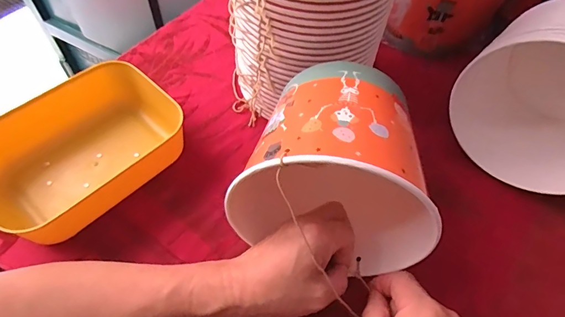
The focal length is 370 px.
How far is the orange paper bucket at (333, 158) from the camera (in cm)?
32.4
